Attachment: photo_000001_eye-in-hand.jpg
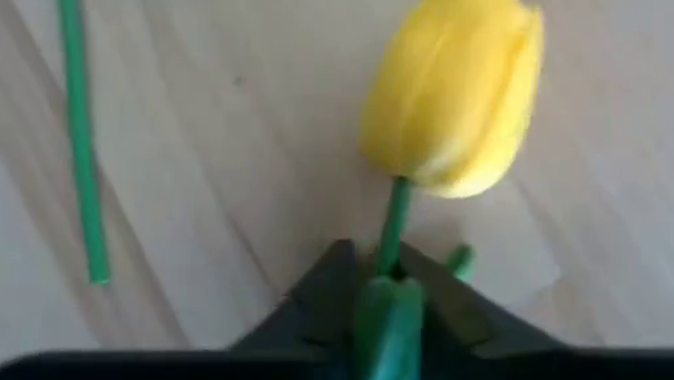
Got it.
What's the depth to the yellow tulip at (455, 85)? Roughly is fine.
~8 centimetres
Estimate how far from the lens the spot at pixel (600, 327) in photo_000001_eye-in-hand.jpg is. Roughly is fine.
~11 centimetres
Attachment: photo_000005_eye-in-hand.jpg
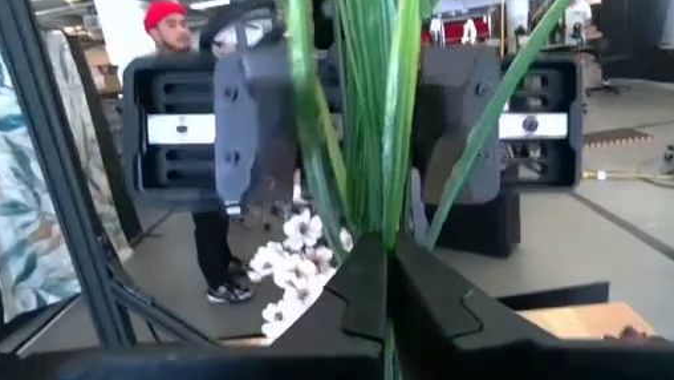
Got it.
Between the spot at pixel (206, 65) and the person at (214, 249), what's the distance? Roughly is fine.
~238 centimetres
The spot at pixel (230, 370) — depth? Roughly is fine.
~4 centimetres
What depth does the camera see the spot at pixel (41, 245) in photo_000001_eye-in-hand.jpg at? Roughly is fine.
~12 centimetres
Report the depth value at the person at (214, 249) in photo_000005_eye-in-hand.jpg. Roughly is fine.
~243 centimetres
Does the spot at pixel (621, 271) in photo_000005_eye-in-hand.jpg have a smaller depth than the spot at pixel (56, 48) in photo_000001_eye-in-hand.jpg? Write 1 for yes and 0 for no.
0
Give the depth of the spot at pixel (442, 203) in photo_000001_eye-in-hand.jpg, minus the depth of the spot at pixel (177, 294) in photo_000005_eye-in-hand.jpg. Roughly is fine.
-256 centimetres
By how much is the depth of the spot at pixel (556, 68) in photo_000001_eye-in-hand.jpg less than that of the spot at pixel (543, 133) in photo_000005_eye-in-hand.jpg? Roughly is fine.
6 centimetres
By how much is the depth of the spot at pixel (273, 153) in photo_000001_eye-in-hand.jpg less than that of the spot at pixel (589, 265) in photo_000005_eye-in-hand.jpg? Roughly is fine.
227 centimetres
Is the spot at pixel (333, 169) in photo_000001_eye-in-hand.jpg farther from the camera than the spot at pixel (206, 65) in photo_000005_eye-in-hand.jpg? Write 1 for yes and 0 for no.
0
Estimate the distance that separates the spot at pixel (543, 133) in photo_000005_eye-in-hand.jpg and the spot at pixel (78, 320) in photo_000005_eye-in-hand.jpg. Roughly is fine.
~293 centimetres
